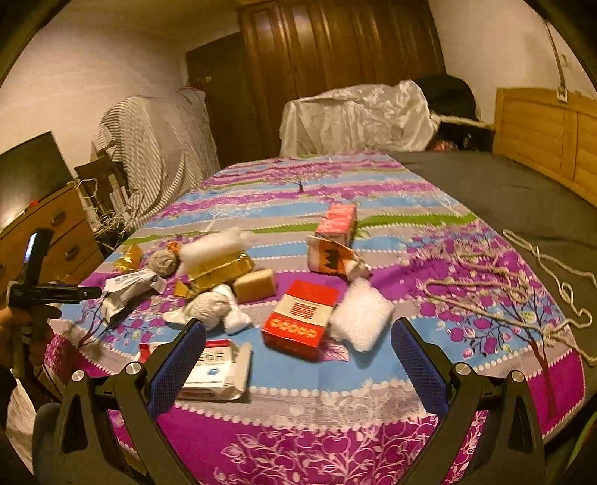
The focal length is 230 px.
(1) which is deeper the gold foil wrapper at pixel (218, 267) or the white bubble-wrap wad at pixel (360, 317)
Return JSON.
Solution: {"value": "gold foil wrapper"}
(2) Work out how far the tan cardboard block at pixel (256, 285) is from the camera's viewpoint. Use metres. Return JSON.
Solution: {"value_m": 0.283}
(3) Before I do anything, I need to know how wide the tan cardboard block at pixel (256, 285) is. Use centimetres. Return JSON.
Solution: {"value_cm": 3.8}
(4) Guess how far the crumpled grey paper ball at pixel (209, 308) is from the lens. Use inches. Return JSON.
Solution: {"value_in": 9.4}
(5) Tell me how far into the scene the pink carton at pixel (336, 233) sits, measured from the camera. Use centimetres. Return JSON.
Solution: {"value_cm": 35.5}
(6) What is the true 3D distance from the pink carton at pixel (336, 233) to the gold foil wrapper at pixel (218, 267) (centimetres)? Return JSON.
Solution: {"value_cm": 18.3}
